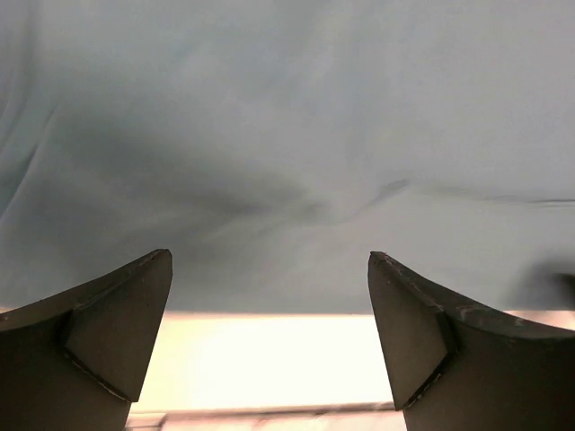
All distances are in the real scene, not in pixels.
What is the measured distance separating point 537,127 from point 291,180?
24.6cm

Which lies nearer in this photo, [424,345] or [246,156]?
[424,345]

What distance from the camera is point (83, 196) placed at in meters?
0.204

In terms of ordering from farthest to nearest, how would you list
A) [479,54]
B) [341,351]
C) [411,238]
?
[341,351] → [411,238] → [479,54]

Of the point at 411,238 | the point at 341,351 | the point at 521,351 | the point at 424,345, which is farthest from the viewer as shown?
the point at 341,351

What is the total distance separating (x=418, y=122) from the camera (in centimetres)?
26.8

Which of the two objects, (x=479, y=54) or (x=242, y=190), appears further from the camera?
(x=479, y=54)

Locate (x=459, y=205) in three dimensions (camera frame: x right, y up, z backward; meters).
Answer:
(0.165, 0.013, -0.324)

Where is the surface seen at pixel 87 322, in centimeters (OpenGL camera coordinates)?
(-4.8, -2.6, -8.8)

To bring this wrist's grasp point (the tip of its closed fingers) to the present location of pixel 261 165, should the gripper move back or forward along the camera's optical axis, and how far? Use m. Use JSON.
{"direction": "forward", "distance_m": 0.087}

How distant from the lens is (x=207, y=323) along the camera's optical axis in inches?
10.84

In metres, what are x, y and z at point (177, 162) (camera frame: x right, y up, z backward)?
(-0.063, 0.034, -0.216)

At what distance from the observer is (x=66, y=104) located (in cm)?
18.3

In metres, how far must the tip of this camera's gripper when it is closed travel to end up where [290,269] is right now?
0.136

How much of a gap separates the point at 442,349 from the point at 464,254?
315 millimetres

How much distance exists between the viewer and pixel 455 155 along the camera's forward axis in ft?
0.975

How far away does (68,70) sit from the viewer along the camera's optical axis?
0.581ft

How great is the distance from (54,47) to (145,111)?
0.050 m

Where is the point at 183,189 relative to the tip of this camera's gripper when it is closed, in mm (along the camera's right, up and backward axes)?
(-56, 36, -74)

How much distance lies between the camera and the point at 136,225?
0.730ft

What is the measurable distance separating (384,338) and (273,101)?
0.156m

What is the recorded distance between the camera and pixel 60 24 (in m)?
0.168

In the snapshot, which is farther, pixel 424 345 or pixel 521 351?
pixel 424 345

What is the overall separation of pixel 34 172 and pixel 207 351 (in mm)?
182

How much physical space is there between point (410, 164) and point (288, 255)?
4.77 inches

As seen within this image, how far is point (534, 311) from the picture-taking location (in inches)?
18.23

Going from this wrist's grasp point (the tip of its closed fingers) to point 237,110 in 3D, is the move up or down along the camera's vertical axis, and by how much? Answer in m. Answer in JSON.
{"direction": "up", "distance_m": 0.083}
